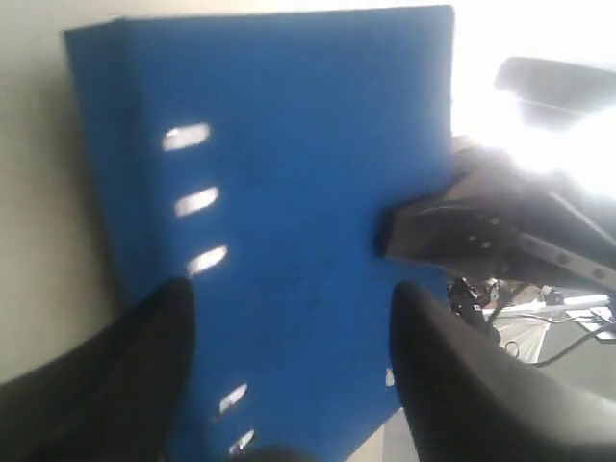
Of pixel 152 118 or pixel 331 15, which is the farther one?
pixel 331 15

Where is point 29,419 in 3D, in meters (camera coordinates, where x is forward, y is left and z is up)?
(0.068, 0.039, -0.030)

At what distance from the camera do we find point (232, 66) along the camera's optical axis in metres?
0.137

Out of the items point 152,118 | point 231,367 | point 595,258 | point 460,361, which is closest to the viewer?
point 460,361

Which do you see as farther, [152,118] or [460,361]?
[152,118]

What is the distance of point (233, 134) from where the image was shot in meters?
0.142

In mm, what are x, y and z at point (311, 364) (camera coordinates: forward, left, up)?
(191, -2, -62)

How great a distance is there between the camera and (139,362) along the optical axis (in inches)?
3.80

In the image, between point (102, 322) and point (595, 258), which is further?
point (595, 258)

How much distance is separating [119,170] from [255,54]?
5.2cm

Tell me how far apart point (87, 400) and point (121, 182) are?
0.245 feet

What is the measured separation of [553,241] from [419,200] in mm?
72

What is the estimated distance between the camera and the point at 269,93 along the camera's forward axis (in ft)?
0.488

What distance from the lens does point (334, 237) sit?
0.187 m

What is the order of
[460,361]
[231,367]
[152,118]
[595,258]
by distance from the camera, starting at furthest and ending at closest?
[595,258] > [231,367] > [152,118] > [460,361]

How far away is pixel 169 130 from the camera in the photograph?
0.127 meters

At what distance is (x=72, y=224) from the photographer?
153 mm

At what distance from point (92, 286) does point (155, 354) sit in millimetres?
60

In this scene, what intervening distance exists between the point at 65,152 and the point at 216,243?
6.0cm

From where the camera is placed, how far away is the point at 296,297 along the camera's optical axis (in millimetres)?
177

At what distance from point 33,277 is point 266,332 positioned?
0.248ft

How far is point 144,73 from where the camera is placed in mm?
121

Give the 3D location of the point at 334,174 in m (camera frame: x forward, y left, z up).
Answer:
(0.179, -0.011, 0.013)
